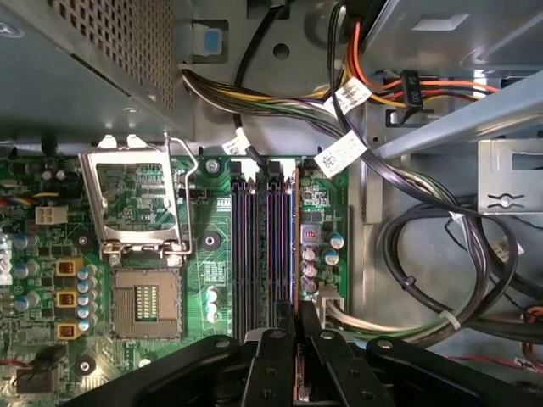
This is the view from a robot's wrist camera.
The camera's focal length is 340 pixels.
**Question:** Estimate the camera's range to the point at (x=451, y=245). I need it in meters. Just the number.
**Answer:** 0.210

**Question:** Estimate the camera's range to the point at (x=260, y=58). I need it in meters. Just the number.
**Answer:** 0.203

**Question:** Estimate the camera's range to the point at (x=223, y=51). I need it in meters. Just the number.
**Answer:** 0.203

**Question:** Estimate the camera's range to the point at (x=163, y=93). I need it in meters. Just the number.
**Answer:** 0.148

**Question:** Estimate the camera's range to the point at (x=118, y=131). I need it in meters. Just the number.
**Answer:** 0.163

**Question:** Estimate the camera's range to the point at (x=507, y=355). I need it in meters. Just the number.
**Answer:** 0.205

